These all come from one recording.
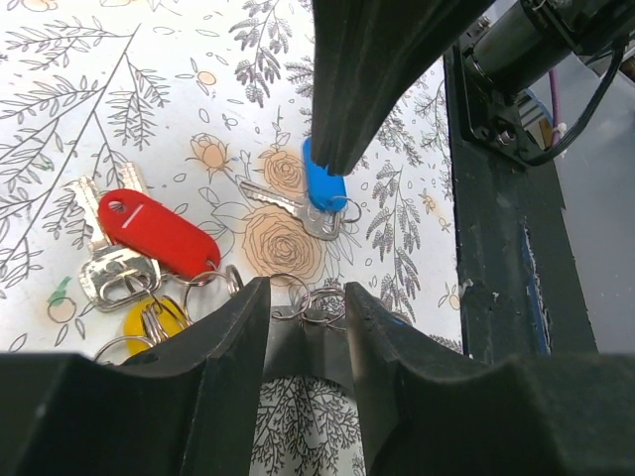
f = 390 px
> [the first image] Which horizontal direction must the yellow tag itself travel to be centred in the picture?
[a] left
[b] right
b
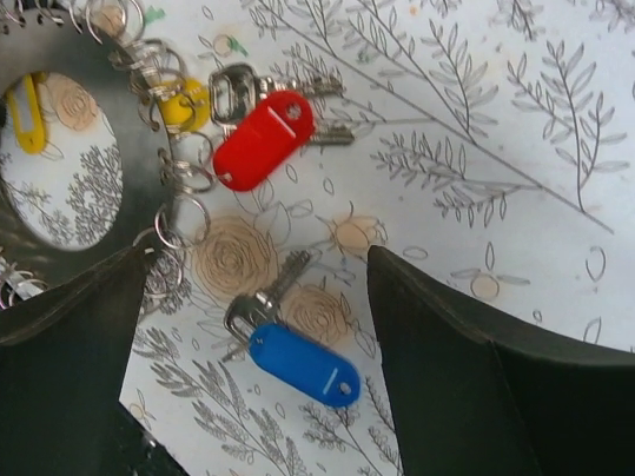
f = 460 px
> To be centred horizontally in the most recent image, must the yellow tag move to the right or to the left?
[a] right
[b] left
a
